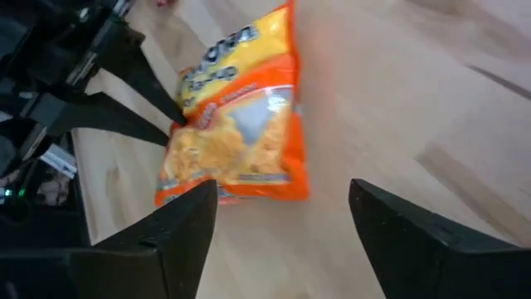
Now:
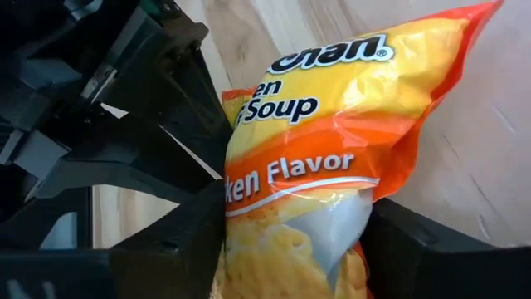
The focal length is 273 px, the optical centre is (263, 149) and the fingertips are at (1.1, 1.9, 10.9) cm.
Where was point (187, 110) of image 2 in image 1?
[141, 72]
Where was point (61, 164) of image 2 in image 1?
[65, 109]
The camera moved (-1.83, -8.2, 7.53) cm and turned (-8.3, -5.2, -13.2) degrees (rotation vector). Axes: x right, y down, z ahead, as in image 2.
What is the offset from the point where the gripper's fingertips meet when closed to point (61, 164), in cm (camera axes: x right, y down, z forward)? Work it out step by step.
Same point in image 1: (65, 109)
Lens distortion: small
Without the rotation = (65, 109) rotated by (8.3, 5.2, 13.2) degrees = (111, 30)
Parallax in y = 30 - 164 = -134 px
Pixels from centre = 30 - 149 = -119 px
Depth = (focal length * move down - pixels from centre * move ahead) / parallax = (273 * (-8.2) - (-119) * 7.53) / (-134) = (-2238.6 - (-896.07)) / (-134) = -1342.53 / (-134) = 10.0 cm
Right of the camera = (x - centre x) * depth / focal length = (61 - 263) * 10.0 / 273 = -7.4 cm
Down from the camera = (y - centre y) * depth / focal length = (164 - 149) * 10.0 / 273 = 0.5 cm
From the fingertips = (right, down, depth) - fingertips = (-7.4, 0.5, 10.0) - (1.1, 1.9, 10.9) = (-8.5, -1.4, -0.9) cm
Between the fingers? no
